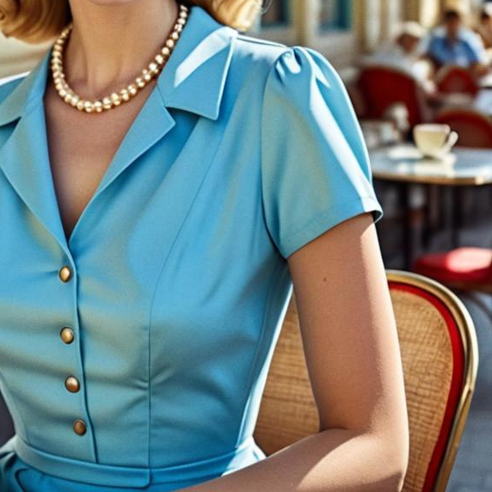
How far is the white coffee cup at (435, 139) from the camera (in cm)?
538.7
